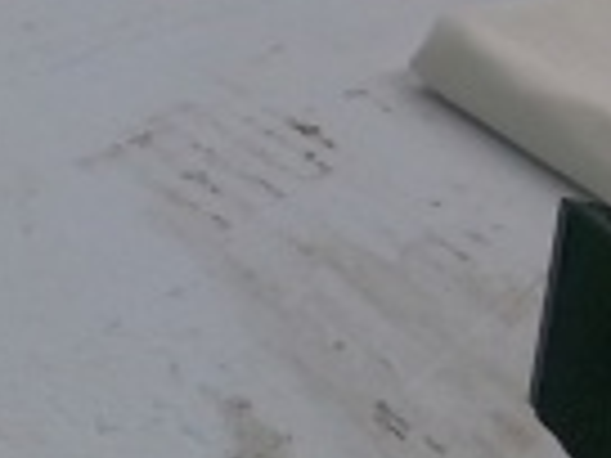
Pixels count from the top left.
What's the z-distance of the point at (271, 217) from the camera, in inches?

9.7in.

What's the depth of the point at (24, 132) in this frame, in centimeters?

Roughly 24.5cm.

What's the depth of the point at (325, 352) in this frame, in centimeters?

It's about 21.2cm away.

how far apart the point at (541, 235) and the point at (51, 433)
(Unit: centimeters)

I get 15.1cm.

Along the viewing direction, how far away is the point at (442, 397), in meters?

Somewhere near 0.212m.

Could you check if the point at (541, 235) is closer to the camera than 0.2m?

No

